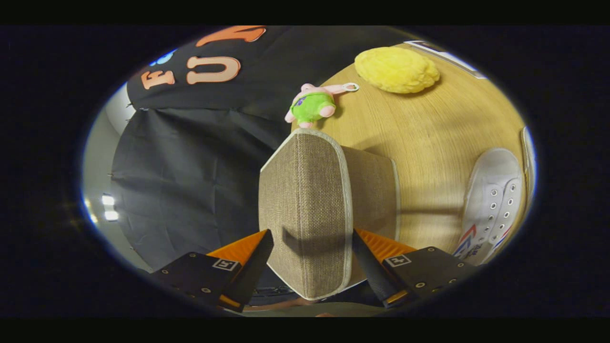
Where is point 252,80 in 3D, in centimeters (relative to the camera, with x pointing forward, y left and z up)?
(56.2, 26.8, 52.3)

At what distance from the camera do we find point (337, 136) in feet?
1.273

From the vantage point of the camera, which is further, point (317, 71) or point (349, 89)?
point (317, 71)

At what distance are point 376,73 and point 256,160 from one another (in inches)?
34.03

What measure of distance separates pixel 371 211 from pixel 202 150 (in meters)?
0.902

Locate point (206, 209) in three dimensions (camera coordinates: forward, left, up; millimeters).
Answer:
(719, 573, -205)

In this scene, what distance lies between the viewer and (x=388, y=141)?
9.96 inches

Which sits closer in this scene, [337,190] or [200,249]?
[337,190]

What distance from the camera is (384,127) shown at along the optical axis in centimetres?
26.2

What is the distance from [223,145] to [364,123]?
2.647 feet

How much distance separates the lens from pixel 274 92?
2.216 feet

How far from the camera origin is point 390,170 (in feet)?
0.726

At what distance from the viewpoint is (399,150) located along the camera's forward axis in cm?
23.3

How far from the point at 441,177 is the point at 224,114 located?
1017 millimetres

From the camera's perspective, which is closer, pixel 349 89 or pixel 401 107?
pixel 401 107

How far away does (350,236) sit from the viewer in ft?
0.435

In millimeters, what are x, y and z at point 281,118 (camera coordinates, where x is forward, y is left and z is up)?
(948, 184, 448)

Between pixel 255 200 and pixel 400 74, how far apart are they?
942mm

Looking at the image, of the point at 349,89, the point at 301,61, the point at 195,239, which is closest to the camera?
the point at 349,89

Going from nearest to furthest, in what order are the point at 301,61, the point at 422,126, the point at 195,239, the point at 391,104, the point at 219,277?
1. the point at 219,277
2. the point at 422,126
3. the point at 391,104
4. the point at 301,61
5. the point at 195,239

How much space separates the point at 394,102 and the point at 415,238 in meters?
0.282

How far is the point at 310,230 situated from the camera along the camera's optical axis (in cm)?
12.2

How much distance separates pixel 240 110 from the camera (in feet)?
2.660
